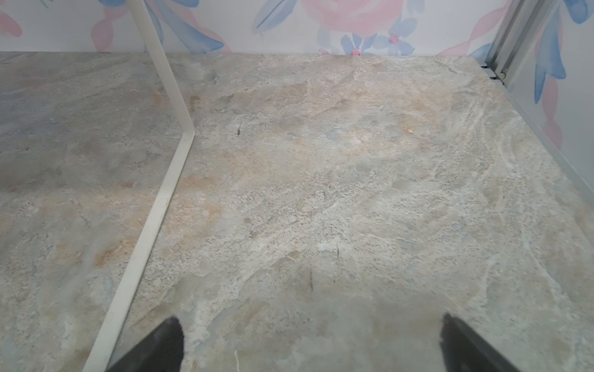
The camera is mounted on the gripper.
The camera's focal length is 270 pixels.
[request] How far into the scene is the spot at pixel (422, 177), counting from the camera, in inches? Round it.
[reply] approximately 9 in
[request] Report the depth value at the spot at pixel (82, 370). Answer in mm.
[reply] approximately 162 mm
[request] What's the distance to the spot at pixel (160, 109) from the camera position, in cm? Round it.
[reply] approximately 31 cm
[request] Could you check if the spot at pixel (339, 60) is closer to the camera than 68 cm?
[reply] yes
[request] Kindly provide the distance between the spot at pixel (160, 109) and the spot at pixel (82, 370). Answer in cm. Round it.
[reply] approximately 23 cm
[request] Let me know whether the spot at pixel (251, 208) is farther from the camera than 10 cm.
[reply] yes
